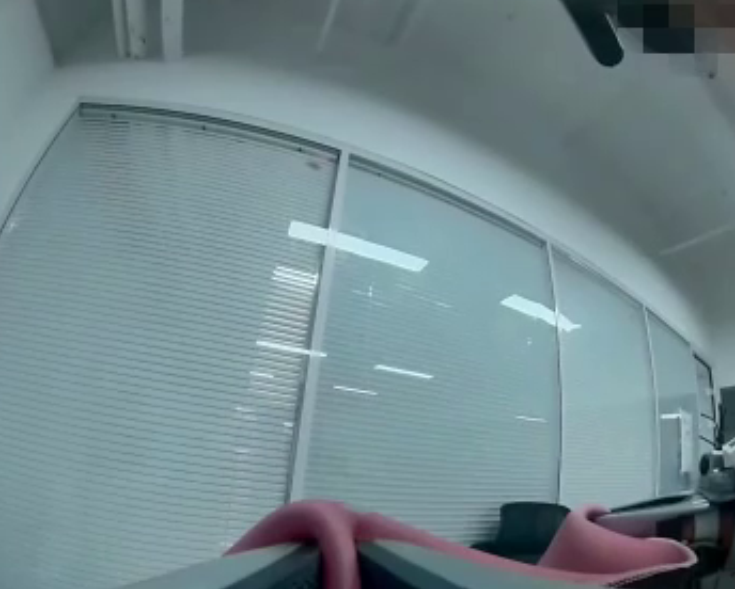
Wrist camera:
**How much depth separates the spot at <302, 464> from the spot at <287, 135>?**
1.5 feet

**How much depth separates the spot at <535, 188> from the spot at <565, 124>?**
1.3 feet

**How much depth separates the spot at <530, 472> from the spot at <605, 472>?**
0.6 feet

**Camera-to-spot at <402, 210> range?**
4.3 feet

